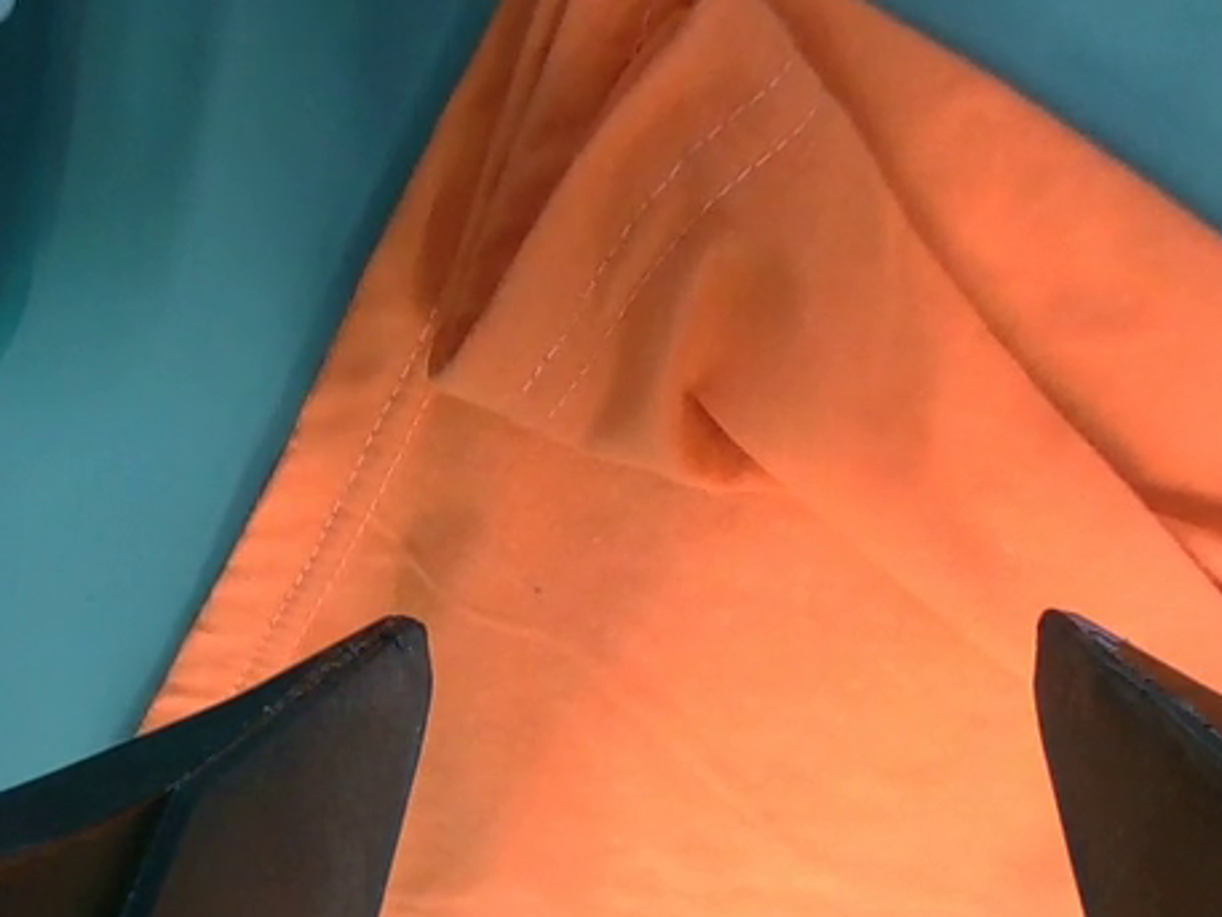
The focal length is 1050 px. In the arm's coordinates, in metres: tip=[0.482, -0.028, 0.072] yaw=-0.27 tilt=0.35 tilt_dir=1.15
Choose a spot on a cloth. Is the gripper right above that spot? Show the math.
Cloth: at (768, 367)
Spot straight below the gripper: (714, 483)
Error right in the picture ≈ 0.008 m
Error up in the picture ≈ 0.026 m
Picture right, in the arm's axes = (cos(yaw), sin(yaw)) = (cos(-0.27), sin(-0.27)) = (0.964, -0.267)
Picture up, in the arm's axes = (-sin(yaw), cos(yaw)) = (0.267, 0.964)
Move = error right · picture right + error up · picture up = 0.008 · (0.964, -0.267) + 0.026 · (0.267, 0.964) = (0.015, 0.023) m
New position = tip + move = (0.482, -0.028) + (0.015, 0.023) = (0.497, -0.005) m
Distance to move = √(0.015² + 0.023²) = 0.027 m
Lined up (within 0.02 m)? 0.027 ≥ 0.02, so no
